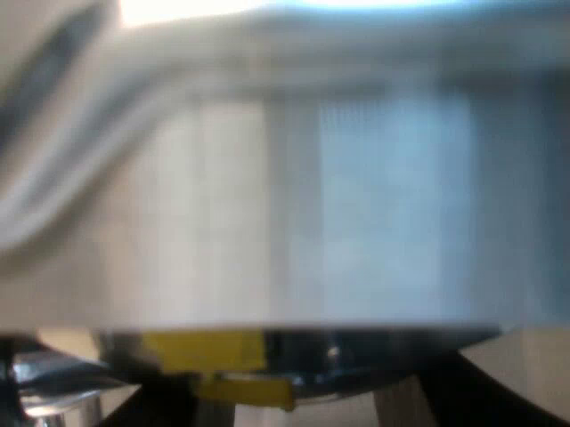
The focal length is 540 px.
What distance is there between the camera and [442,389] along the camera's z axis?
76 mm
